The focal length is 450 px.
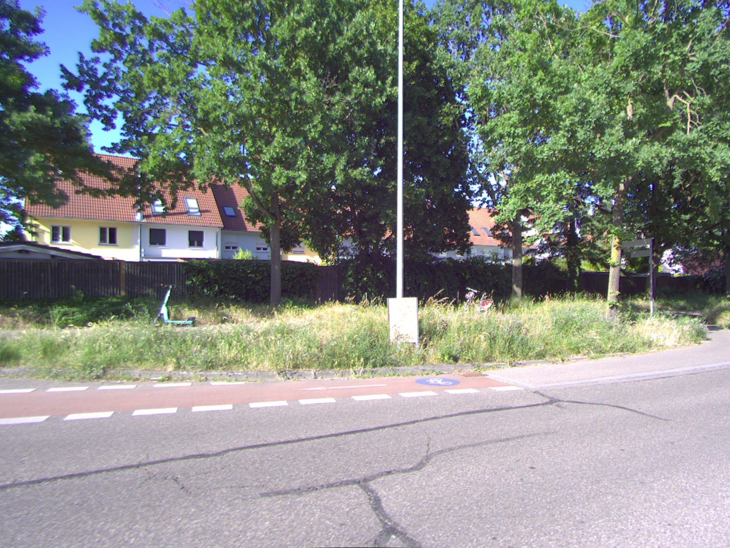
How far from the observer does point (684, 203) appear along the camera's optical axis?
2768cm

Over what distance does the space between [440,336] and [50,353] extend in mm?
7384

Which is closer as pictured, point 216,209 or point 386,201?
point 386,201

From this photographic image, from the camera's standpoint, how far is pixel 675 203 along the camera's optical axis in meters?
26.9

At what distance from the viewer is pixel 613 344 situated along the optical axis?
10.3 meters

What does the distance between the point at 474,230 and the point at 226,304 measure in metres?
44.6

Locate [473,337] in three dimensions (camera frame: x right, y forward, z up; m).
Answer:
(2.22, 9.18, -1.25)

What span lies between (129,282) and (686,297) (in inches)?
1317

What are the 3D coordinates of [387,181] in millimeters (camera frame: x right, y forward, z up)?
(903, 18072, 3569)

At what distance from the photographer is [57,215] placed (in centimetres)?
2997

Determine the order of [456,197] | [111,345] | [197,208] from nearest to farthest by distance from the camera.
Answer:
[111,345] < [456,197] < [197,208]

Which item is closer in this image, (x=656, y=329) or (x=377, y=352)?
(x=377, y=352)

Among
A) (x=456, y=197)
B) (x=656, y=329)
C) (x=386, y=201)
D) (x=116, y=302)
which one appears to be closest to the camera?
(x=656, y=329)

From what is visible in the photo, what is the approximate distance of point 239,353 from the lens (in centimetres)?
847

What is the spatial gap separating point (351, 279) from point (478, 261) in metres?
7.96

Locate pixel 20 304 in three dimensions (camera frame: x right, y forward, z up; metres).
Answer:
(-10.35, 13.48, -0.89)

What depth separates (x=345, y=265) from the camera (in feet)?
69.3

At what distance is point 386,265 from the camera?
73.8ft

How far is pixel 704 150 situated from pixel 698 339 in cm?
533

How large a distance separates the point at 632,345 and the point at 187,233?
3158 centimetres

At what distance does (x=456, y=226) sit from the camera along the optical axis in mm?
21794

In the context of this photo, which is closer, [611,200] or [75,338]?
[75,338]

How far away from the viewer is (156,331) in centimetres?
890
